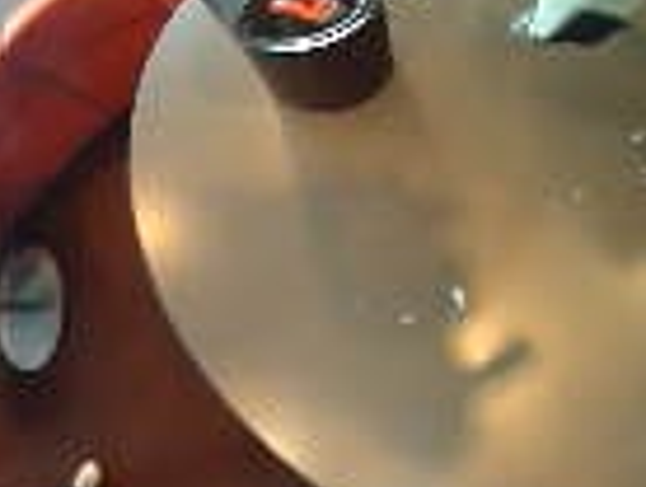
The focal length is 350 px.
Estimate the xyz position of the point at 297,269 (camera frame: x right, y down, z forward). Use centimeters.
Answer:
(-2.2, 2.1, 31.1)

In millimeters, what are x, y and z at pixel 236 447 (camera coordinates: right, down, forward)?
(-286, 642, 983)

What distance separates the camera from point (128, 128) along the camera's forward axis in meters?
1.46

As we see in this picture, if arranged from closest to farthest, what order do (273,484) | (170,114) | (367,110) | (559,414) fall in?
(559,414)
(367,110)
(170,114)
(273,484)

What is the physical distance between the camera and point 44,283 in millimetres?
1351

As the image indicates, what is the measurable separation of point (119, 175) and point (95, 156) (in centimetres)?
20.6

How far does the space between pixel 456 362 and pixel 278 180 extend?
0.22 metres

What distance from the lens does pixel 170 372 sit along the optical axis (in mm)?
1110

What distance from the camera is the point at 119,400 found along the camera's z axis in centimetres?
112.5

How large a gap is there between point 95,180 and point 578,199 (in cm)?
164.1

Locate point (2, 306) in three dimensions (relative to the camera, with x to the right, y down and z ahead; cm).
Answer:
(-149.1, 11.8, 129.8)

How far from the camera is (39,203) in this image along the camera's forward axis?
4.899 ft

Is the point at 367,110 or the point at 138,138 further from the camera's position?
the point at 138,138

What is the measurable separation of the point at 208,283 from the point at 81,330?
1297mm

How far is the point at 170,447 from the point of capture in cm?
102.7

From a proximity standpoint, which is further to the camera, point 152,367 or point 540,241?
point 152,367

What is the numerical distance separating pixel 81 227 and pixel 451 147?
1.53 metres

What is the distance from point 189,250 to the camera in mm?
338

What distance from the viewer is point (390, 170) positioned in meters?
0.32

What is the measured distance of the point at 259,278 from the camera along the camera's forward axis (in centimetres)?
31.5

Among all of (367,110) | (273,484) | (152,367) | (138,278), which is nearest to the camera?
(367,110)

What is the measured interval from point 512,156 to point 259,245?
0.23 metres

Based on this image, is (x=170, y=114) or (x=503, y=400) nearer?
(x=503, y=400)
